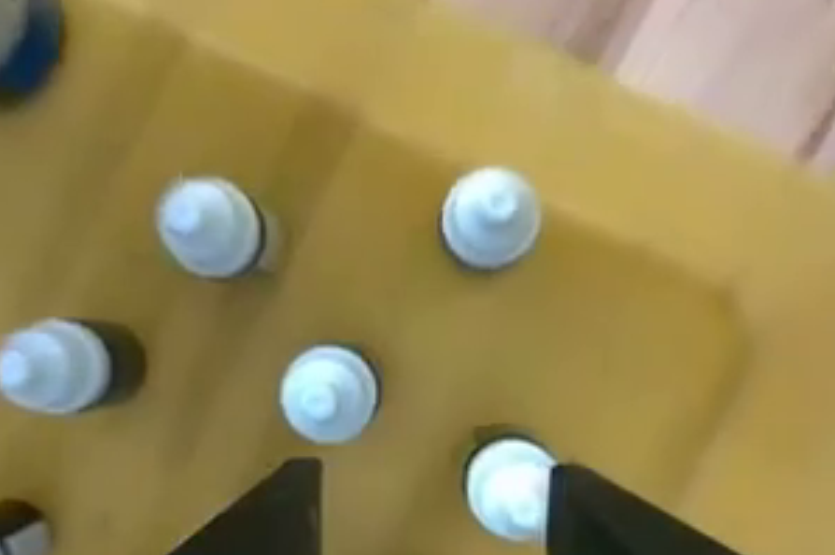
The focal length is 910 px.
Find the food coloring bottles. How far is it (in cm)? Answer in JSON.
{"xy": [326, 391], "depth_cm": 15.8}
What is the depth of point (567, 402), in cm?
19.8
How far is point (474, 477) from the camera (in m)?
0.171
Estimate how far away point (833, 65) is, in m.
0.194
